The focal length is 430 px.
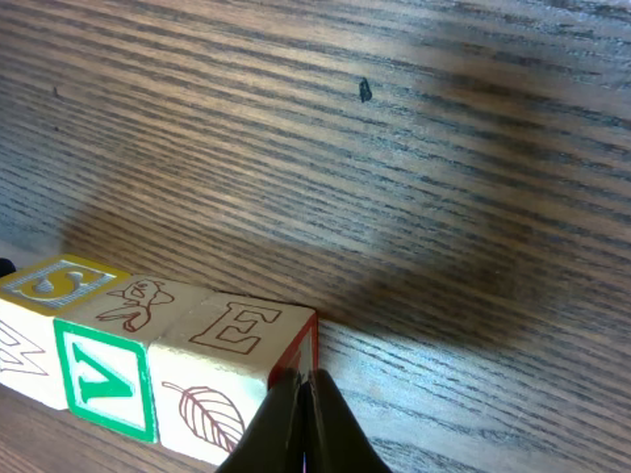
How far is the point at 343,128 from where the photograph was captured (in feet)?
0.313

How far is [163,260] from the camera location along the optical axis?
12.5cm

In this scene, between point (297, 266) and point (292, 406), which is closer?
point (292, 406)

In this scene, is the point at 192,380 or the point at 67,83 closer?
the point at 192,380

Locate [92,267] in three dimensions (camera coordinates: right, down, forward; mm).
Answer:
(-70, 10, 132)

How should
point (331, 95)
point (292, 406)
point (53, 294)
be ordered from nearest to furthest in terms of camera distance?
point (292, 406)
point (331, 95)
point (53, 294)

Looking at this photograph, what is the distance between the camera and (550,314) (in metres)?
0.092

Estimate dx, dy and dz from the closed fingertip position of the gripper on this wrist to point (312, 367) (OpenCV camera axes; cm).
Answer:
(0.2, 0.0, 1.7)

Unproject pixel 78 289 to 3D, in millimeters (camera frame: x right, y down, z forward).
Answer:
(-67, 15, 118)

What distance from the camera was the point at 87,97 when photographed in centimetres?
11.7

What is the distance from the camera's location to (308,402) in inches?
3.11

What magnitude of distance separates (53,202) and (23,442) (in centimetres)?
12.6

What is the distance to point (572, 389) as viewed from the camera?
0.096 m

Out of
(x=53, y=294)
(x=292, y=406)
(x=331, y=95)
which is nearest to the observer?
(x=292, y=406)

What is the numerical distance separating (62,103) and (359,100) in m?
0.088

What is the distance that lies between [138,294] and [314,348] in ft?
0.167

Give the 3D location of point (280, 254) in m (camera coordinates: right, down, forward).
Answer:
(-0.009, 0.005, 0.111)

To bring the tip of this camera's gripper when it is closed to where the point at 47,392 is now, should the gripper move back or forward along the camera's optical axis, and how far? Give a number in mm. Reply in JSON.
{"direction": "forward", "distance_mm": 18}

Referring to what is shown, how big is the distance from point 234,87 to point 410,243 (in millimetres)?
56

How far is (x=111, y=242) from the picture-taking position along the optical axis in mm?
131

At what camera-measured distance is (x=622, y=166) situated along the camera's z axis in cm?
8.0

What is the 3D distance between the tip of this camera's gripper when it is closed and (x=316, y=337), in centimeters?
2.0

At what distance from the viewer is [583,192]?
0.084 meters

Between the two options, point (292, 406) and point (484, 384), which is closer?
point (292, 406)

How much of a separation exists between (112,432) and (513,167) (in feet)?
0.543

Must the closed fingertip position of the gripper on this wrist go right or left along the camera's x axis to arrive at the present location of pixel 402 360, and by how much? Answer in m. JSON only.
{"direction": "right", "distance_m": 0.025}
